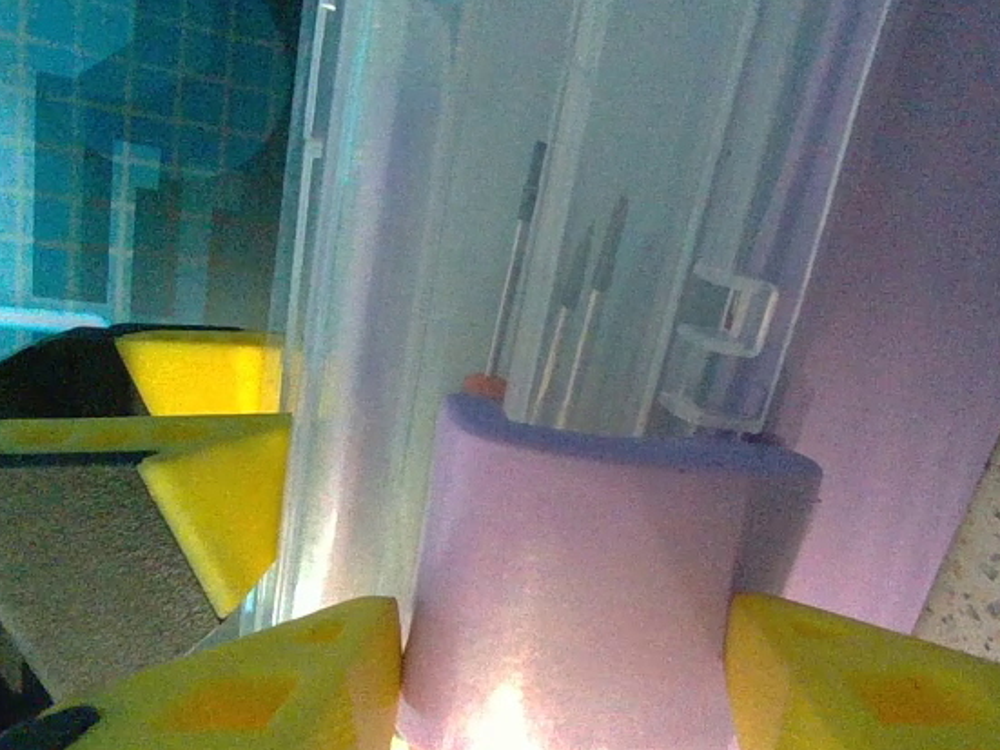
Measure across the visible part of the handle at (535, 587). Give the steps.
Physical span ≈ 3.9 cm
Edge pixels: (419, 569), (726, 618)
Span in the image = √((726 − 419)² + (618 − 569)²) = 311 px
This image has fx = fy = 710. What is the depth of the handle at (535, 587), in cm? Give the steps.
Depth = focal length × physical span ÷ span in the image = 710 × 3.9 ÷ 311 = 8.9 cm
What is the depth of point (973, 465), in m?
0.13
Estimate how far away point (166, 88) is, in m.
0.57
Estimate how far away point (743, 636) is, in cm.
8.5
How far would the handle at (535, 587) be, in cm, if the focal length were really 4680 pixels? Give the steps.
Depth = focal length × physical span ÷ span in the image = 4680 × 3.9 ÷ 311 = 58.7 cm
